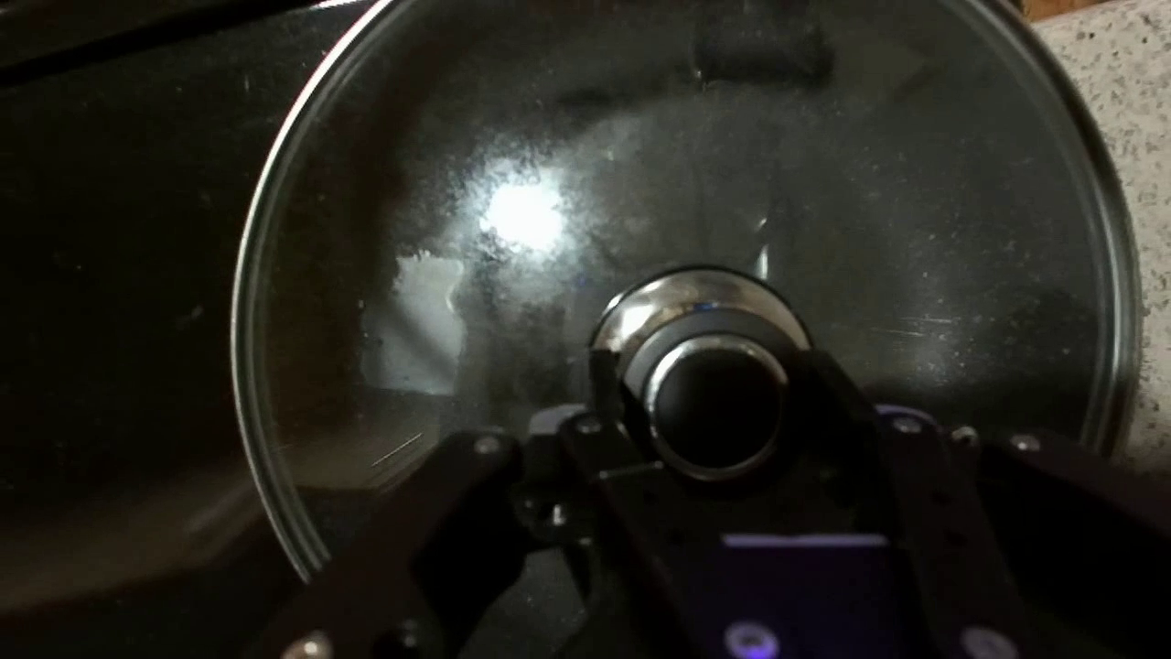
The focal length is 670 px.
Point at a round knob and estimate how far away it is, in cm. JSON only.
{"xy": [717, 383], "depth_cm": 15.3}
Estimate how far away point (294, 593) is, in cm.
29.1
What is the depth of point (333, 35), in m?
0.261
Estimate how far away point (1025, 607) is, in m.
0.074
